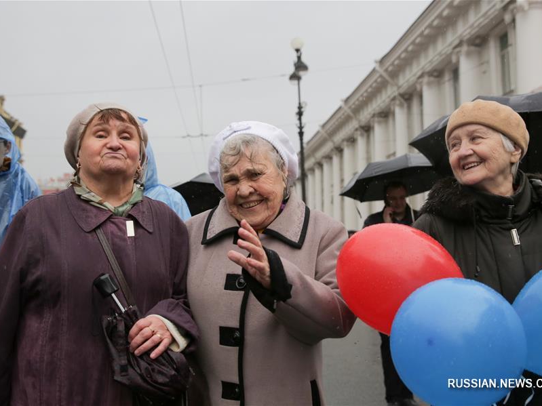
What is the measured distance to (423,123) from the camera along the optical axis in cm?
2017

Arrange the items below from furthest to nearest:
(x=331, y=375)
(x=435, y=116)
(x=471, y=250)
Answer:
(x=435, y=116), (x=331, y=375), (x=471, y=250)

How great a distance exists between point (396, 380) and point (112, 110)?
152 inches

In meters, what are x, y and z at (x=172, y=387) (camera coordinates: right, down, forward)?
(-0.36, 0.68, 1.84)

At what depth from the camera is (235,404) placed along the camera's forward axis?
2011 millimetres

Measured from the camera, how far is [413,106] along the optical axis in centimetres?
2163

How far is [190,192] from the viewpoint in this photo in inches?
249

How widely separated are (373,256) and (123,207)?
1.05 meters

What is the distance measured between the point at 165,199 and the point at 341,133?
29.2m

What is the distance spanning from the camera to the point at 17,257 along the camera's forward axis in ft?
6.14

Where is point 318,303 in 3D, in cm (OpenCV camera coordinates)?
(18, 39, 192)

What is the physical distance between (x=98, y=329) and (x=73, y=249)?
32cm

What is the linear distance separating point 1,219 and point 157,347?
233cm

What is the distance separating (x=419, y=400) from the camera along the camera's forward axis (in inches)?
192

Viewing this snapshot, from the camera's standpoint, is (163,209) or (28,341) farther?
(163,209)

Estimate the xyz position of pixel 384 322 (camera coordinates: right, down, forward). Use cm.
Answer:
(44, 47, 195)

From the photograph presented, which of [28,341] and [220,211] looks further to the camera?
[220,211]

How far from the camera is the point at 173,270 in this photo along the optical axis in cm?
217

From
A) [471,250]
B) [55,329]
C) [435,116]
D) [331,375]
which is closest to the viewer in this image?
[55,329]

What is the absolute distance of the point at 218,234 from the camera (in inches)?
87.2

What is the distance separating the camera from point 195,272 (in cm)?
221

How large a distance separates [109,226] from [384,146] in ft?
76.7
